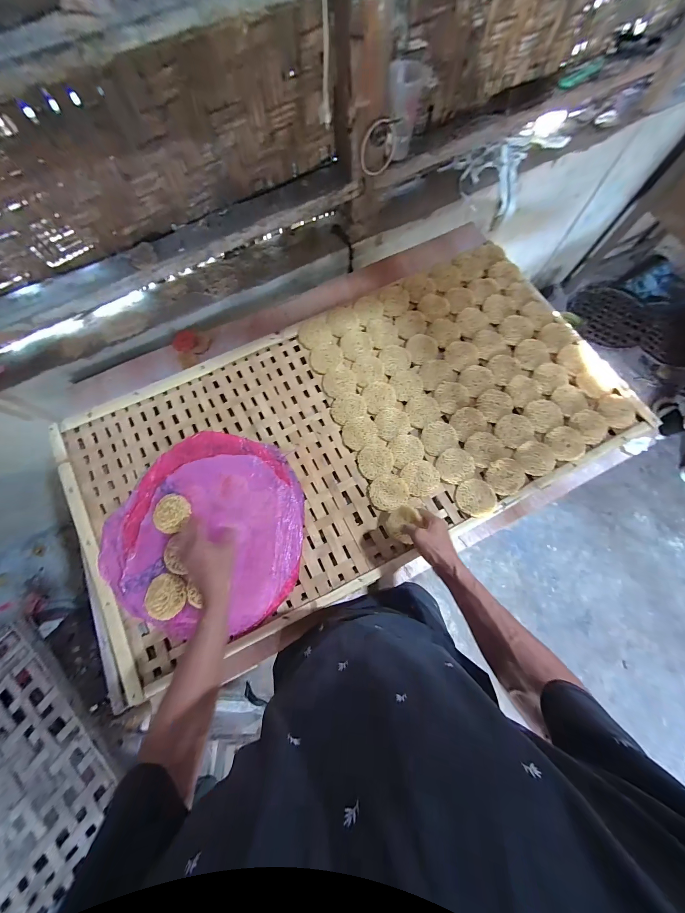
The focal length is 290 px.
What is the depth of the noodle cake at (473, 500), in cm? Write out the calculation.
Endpoints: (454, 498), (497, 498)
Physical size ~ 8.9 cm
Size in pixels = 497 - 454 = 43 px
Distance = focal length * physical size / size in pixels = 290 * 8.9 / 43 = 60.0 cm
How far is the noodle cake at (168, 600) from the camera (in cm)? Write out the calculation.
Endpoints: (165, 572), (165, 621)
Physical size ~ 9.4 cm
Size in pixels = 621 - 572 = 49 px
Distance = focal length * physical size / size in pixels = 290 * 9.4 / 49 = 55.6 cm
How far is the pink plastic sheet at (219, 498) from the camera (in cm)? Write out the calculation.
Endpoints: (187, 437), (187, 640)
Physical size ~ 42.3 cm
Size in pixels = 640 - 437 = 203 px
Distance = focal length * physical size / size in pixels = 290 * 42.3 / 203 = 60.4 cm
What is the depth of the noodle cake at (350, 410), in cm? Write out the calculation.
Endpoints: (331, 416), (364, 401)
Physical size ~ 8.6 cm
Size in pixels = sqrt((364 - 331)**2 + (416 - 401)**2) = 36 px
Distance = focal length * physical size / size in pixels = 290 * 8.6 / 36 = 69.3 cm
